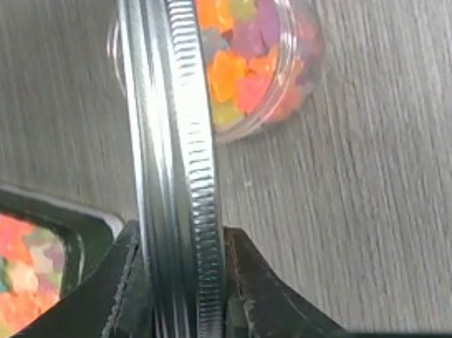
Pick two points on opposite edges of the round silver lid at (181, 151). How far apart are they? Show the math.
Physical size: about 1.1 cm
Endpoints: (134, 156), (212, 148)
Size in pixels = sqrt((212 - 134)^2 + (156 - 148)^2) = 78 px
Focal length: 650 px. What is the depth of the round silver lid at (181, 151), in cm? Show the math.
Distance from the camera = focal length * physical size / size in pixels = 650 * 1.1 / 78 = 9.2 cm
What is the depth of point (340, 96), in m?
0.305
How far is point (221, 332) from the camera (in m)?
0.107
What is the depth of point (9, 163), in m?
0.394
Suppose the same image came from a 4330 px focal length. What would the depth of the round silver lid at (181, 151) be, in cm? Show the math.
Distance from the camera = focal length * physical size / size in pixels = 4330 * 1.1 / 78 = 61.1 cm
